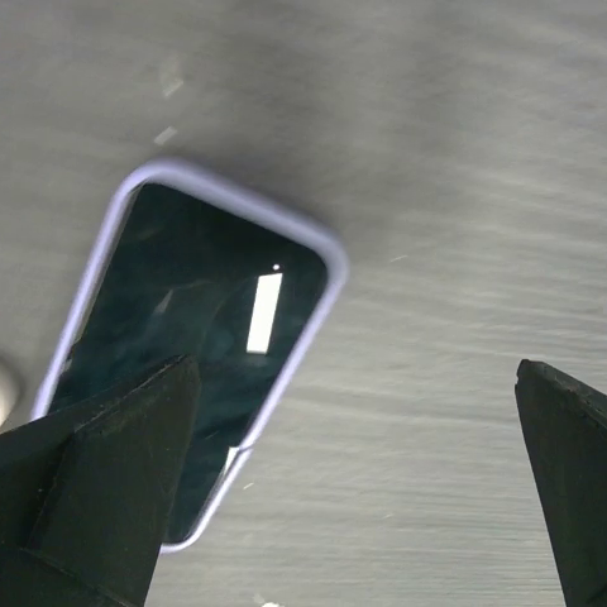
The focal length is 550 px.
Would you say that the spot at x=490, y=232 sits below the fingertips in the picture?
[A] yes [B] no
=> B
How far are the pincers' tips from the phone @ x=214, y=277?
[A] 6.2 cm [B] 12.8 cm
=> A
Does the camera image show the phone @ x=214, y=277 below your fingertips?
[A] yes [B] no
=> B
